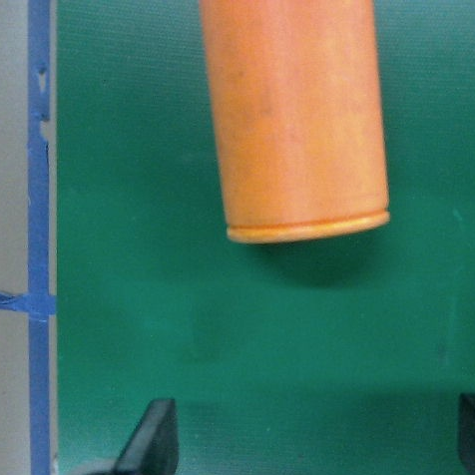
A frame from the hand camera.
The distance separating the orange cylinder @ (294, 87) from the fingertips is 10.6cm.
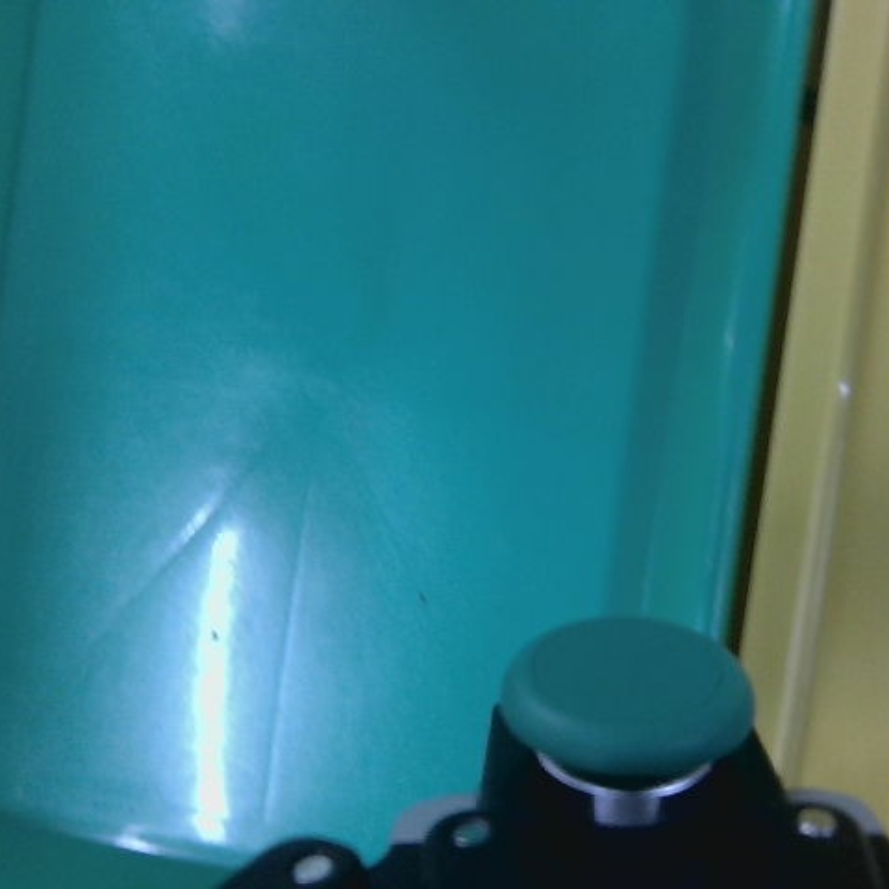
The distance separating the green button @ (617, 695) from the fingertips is 2.0cm.
